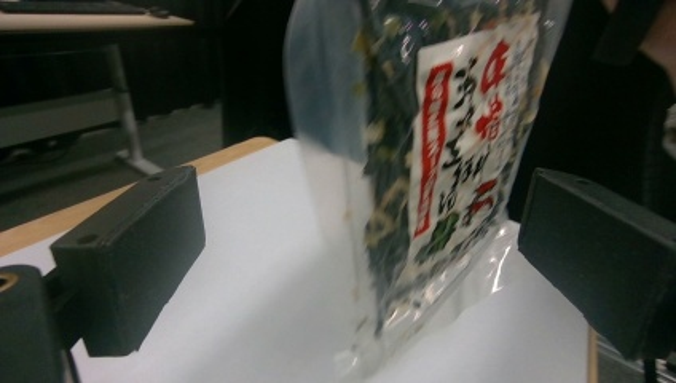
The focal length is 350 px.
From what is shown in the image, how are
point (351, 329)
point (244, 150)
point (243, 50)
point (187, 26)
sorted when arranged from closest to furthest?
point (351, 329) < point (244, 150) < point (187, 26) < point (243, 50)

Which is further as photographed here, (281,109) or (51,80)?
(51,80)

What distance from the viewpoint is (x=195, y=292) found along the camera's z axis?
0.329 meters

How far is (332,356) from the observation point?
288 mm

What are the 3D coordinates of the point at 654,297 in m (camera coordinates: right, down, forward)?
(0.056, 0.019, 0.060)

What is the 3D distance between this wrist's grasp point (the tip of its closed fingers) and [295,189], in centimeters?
40.5

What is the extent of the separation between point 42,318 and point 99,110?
1.895m

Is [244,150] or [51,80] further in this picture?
[51,80]

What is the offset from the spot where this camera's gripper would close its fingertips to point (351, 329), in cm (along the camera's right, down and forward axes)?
(0.2, 12.3, 20.1)

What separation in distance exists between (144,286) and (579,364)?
14.52 inches

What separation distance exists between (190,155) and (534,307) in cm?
189.0

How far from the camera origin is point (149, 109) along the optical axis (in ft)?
7.259

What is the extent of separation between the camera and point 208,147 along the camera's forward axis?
202.6 centimetres

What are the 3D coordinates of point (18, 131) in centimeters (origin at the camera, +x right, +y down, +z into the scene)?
(-127.1, -23.9, 136.5)

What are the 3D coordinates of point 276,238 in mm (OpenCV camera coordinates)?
(-73, 55, 410)

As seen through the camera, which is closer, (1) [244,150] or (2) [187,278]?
(2) [187,278]

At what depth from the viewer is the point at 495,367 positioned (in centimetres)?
29.2

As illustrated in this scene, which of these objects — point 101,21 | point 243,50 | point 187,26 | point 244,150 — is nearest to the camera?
point 244,150

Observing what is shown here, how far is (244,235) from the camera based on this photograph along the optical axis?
16.10 inches

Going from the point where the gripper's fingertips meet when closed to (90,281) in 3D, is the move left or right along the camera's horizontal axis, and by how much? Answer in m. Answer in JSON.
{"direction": "left", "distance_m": 0.052}

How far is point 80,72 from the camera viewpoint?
179.4 cm

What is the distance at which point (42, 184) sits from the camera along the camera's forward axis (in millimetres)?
1573

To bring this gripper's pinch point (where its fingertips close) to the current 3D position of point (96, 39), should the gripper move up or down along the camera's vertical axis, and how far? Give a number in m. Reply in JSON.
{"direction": "up", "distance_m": 0.435}

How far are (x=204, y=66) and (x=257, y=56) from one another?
49.97 inches

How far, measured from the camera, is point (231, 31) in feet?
4.342

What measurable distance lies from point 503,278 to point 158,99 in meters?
2.398

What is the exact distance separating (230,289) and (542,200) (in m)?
0.311
